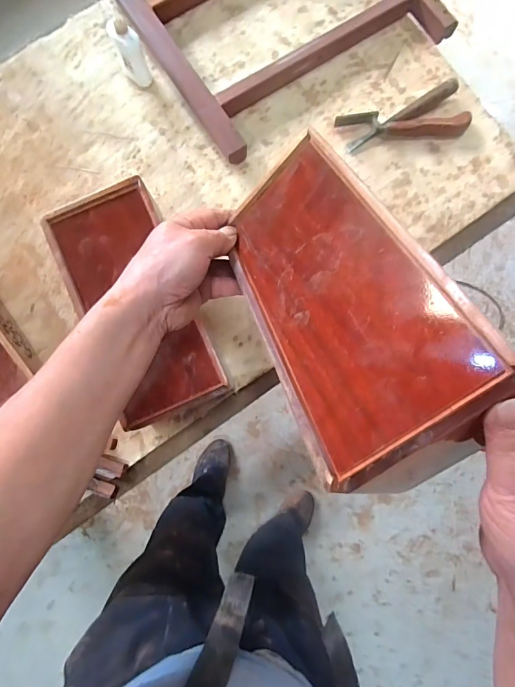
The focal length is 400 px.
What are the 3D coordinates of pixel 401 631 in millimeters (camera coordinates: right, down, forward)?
(434, 864, 1200)

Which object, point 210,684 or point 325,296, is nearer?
point 325,296

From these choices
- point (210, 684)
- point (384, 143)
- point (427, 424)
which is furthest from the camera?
point (384, 143)

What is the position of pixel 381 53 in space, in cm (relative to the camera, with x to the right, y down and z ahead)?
(18.2, -42.6, 58.7)

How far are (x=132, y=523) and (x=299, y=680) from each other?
94.9cm

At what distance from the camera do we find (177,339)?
1.425ft

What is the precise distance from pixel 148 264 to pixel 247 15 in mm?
515

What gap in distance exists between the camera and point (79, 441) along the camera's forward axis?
28.8 cm

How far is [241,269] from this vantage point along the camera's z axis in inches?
13.73

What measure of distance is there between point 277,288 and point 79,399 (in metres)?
0.168

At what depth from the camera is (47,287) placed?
0.542 metres

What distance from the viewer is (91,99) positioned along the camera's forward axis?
571 mm

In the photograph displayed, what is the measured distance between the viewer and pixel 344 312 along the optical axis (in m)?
0.262

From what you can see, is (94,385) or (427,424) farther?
(94,385)

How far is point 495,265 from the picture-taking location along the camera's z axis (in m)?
1.317

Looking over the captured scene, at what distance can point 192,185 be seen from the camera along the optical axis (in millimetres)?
558

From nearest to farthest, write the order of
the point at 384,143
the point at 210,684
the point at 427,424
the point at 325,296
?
the point at 427,424 < the point at 325,296 < the point at 210,684 < the point at 384,143

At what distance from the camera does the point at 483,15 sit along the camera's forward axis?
1400 mm

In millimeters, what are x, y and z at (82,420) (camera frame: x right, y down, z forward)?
(-127, 55, 288)

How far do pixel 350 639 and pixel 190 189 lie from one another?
52.23 inches

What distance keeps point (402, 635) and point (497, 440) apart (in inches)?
52.54

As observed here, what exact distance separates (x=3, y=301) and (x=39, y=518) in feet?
1.211
